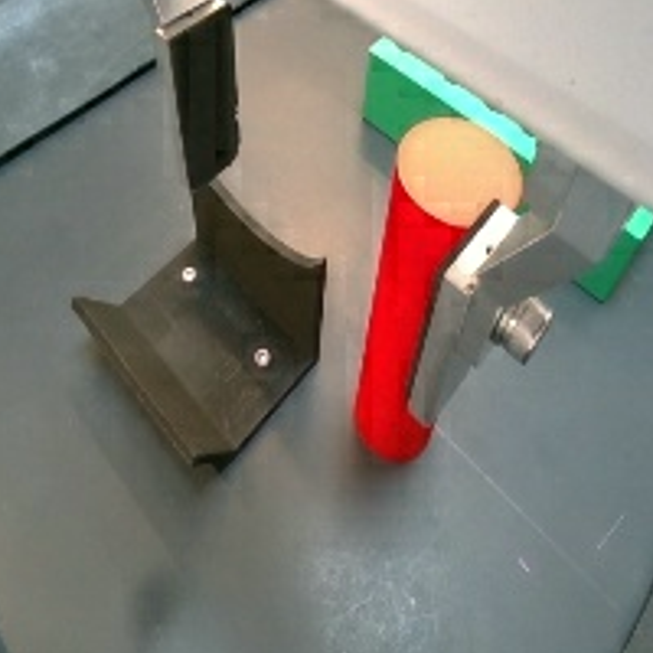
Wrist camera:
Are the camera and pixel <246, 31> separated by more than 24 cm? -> yes
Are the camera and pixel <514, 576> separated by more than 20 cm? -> yes
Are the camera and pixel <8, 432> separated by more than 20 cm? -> yes
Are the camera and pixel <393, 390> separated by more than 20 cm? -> yes
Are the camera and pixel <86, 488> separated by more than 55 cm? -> no
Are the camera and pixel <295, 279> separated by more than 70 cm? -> no
